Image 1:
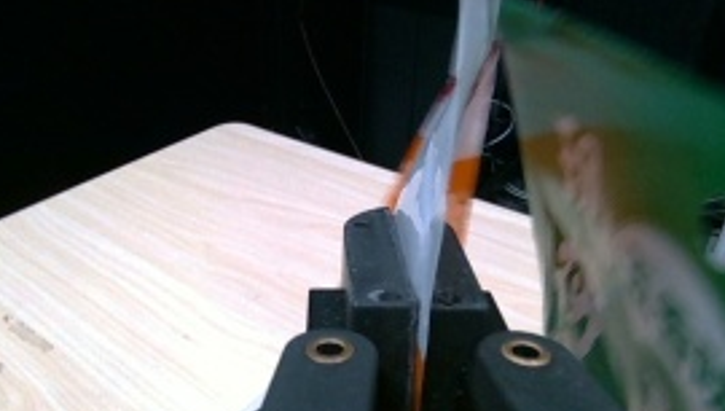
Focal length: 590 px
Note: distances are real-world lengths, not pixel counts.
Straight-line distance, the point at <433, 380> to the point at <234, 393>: 0.26 m.
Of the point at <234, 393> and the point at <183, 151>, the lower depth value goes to the point at <234, 393>.
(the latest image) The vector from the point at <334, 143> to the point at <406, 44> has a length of 0.33 m.
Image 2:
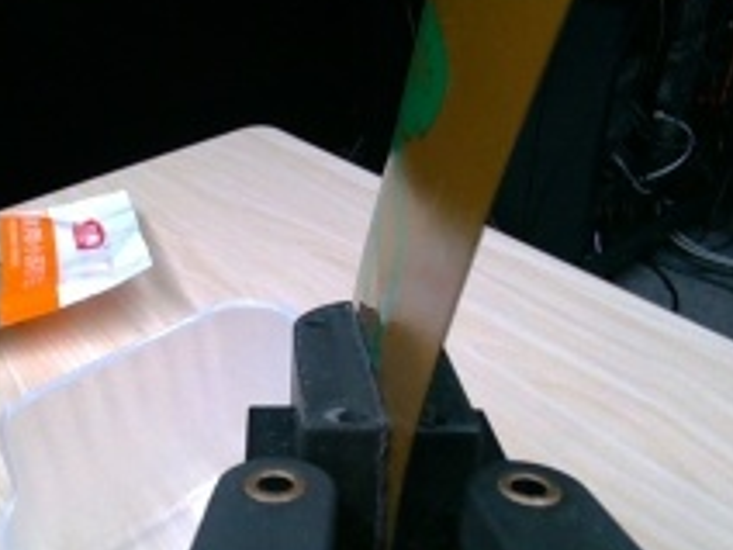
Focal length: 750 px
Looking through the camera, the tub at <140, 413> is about 0.31 m away.
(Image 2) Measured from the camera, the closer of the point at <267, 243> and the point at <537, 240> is the point at <267, 243>.
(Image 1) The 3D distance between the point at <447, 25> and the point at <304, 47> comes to 0.34 m.
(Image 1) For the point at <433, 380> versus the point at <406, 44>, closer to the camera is the point at <433, 380>.
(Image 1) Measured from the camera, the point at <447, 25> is 1.28 m away.
